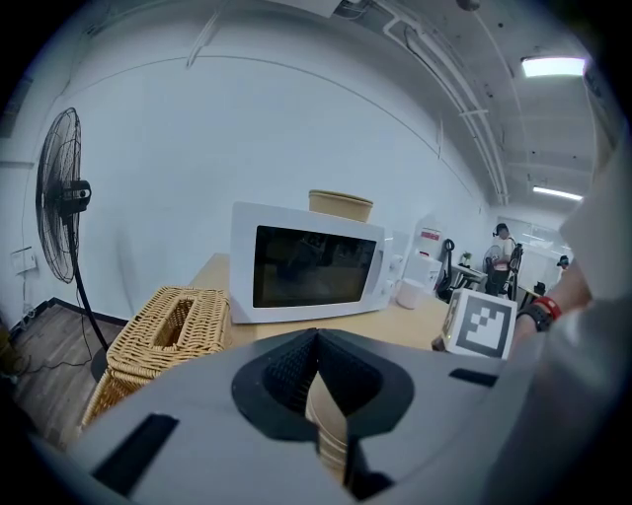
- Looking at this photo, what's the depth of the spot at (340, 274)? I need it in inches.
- about 13.4 in
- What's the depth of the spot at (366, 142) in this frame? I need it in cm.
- about 106.2 cm
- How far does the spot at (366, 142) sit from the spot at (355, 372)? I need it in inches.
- about 58.0 in
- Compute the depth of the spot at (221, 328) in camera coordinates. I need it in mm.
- about 169 mm
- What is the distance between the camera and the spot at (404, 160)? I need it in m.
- about 1.244 m
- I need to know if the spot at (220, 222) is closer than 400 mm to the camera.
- no
